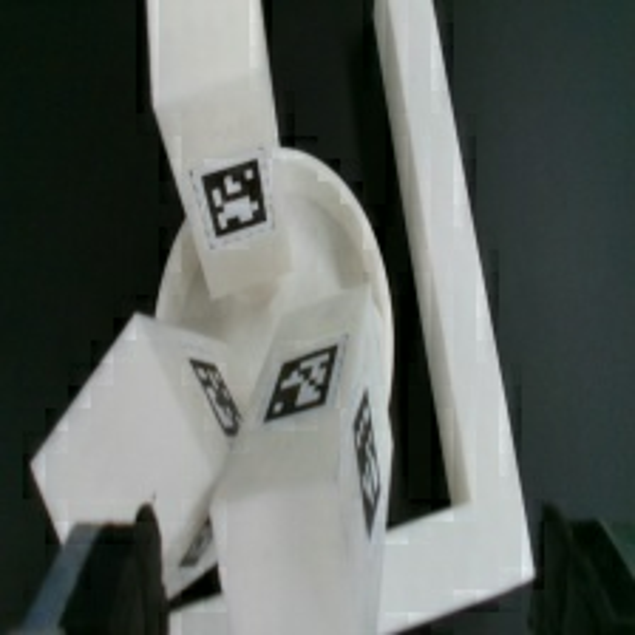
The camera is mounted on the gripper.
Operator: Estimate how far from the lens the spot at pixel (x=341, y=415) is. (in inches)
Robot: About 4.6 in.
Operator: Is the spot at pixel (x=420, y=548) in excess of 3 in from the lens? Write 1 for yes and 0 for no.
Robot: 1
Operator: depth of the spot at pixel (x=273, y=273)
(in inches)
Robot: About 7.4 in.
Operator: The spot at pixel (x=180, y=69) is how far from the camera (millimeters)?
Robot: About 136 mm.
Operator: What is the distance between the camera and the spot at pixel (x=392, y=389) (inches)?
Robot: About 8.3 in.
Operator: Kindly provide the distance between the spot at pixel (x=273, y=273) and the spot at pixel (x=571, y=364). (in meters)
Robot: About 0.143 m.
